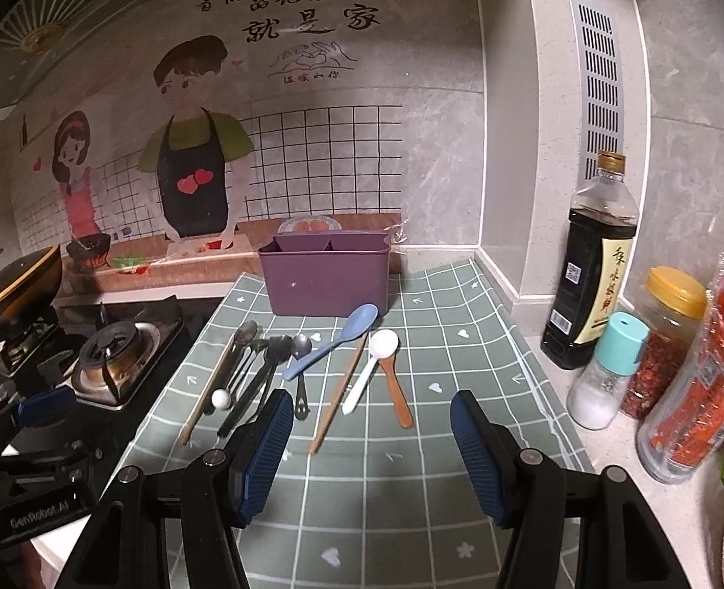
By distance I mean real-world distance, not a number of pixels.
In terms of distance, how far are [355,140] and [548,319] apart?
405 mm

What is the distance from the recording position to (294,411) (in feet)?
1.008

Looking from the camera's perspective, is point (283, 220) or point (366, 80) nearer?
point (366, 80)

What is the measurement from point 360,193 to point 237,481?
1.692ft

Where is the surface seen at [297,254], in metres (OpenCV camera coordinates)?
(-0.087, -0.054, 0.419)

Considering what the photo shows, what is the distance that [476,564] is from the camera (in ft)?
0.496

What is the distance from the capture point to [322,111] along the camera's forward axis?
461 millimetres

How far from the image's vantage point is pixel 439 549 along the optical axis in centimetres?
16.9

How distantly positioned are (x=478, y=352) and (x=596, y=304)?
0.162 meters

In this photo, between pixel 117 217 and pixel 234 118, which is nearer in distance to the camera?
pixel 234 118

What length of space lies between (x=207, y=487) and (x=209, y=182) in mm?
587

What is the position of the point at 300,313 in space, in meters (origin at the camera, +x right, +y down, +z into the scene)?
(-0.093, 0.028, 0.469)

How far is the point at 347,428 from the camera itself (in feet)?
0.936

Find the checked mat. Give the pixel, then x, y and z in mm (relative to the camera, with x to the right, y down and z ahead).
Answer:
(413,508), at (40, 167, 203)

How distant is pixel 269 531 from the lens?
18.6cm

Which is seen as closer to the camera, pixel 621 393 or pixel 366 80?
pixel 621 393

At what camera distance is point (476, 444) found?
8.2 centimetres

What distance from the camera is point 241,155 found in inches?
19.56
